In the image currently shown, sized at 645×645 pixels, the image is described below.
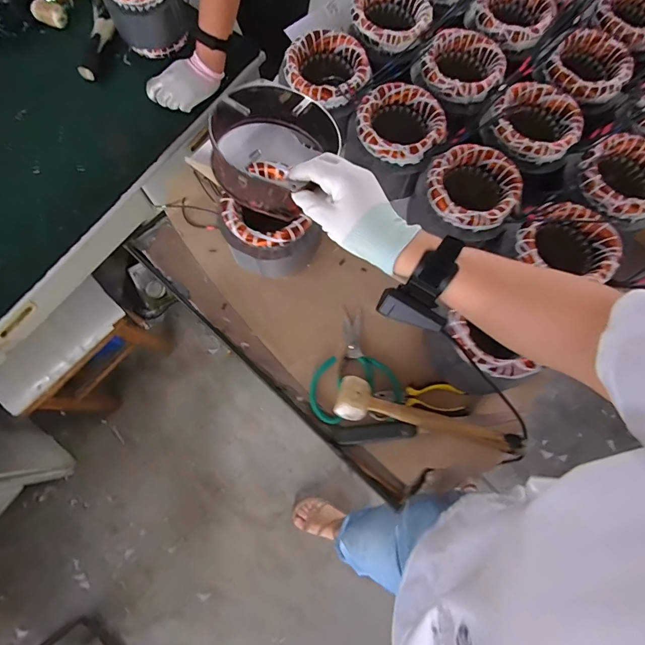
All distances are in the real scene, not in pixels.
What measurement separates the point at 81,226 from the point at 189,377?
0.825 metres

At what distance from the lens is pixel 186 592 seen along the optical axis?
132.9cm

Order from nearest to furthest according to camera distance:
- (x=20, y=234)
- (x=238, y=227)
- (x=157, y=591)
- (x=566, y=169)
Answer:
(x=238, y=227), (x=566, y=169), (x=20, y=234), (x=157, y=591)

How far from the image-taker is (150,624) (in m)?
1.297

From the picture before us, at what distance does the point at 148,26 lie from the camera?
82.4cm

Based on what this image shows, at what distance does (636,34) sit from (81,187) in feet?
3.583

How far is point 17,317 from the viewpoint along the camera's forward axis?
0.838 meters

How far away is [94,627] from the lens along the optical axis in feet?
4.217

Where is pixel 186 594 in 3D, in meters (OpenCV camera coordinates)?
(-0.463, 0.925, 1.328)

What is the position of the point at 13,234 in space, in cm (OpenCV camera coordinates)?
(-61.0, -17.5, 76.3)

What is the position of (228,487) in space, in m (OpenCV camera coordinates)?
(-0.334, 0.587, 1.382)

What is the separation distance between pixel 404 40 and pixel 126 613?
1761 millimetres

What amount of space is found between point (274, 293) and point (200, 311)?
12.6 cm

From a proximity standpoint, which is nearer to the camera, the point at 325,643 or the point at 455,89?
the point at 455,89

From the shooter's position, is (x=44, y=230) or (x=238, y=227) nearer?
(x=238, y=227)

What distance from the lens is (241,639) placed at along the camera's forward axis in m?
1.283

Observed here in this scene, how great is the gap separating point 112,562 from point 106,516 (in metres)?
0.152

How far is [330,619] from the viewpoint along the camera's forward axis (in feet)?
3.969

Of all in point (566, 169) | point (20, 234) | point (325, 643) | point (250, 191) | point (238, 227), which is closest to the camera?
point (250, 191)

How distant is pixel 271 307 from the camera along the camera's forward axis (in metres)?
0.637

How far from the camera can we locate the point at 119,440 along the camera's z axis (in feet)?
4.638

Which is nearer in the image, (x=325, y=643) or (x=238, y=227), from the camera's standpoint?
(x=238, y=227)

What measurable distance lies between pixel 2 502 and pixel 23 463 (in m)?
0.134
